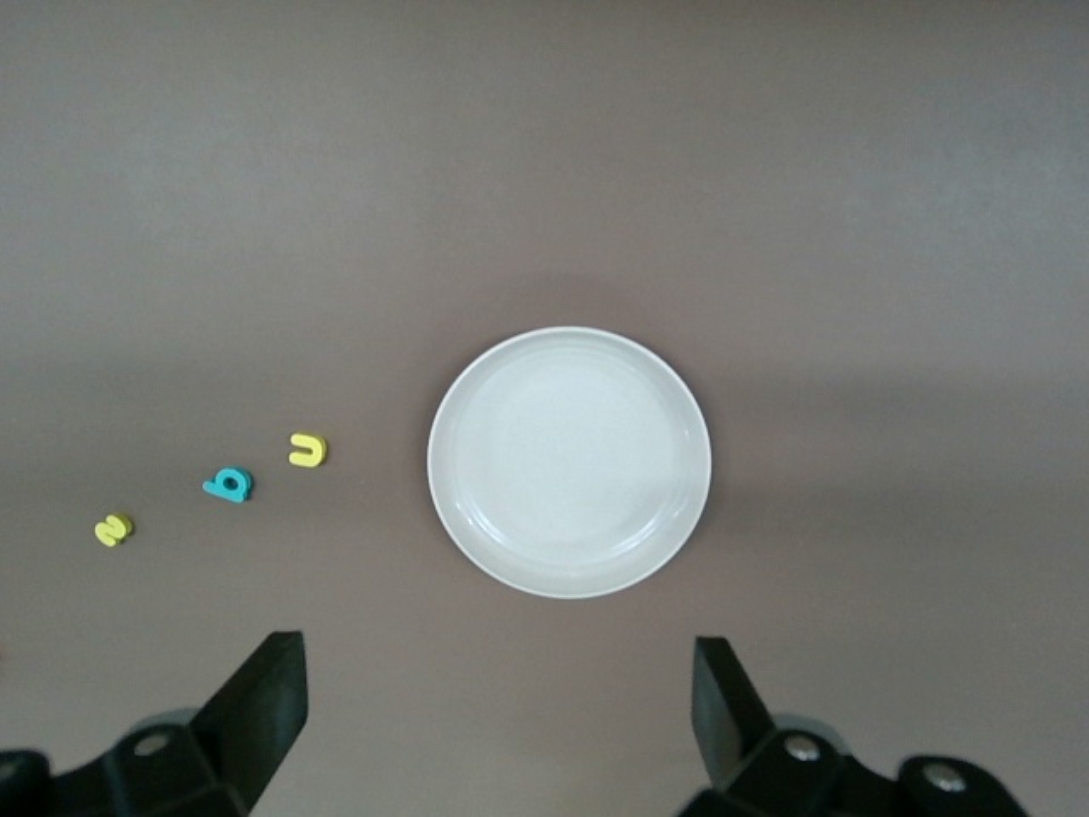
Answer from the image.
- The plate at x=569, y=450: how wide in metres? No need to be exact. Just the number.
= 0.20
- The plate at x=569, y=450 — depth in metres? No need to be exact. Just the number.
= 0.48
